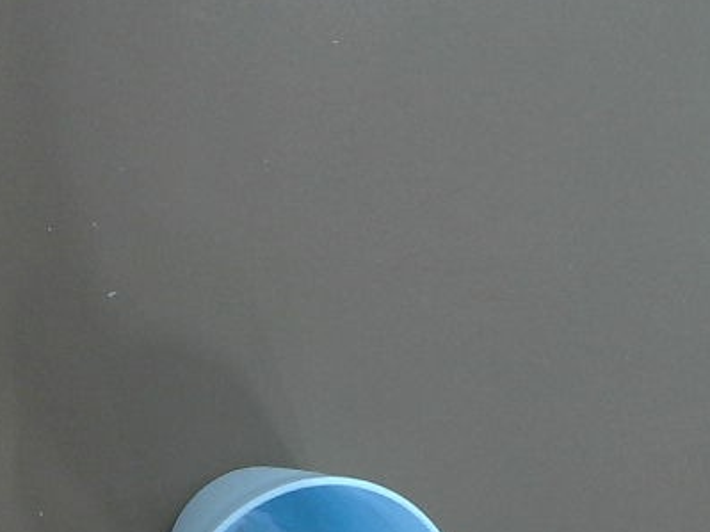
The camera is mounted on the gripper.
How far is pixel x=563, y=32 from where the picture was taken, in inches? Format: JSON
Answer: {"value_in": 12.9}
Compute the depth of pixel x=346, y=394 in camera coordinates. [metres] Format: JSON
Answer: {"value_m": 0.288}
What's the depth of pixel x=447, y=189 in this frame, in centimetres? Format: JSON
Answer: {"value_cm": 30.6}
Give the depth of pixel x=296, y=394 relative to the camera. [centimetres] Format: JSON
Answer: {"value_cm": 28.2}
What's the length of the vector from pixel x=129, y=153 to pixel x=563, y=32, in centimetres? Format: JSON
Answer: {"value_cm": 17.5}
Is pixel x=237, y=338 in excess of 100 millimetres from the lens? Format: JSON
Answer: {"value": true}
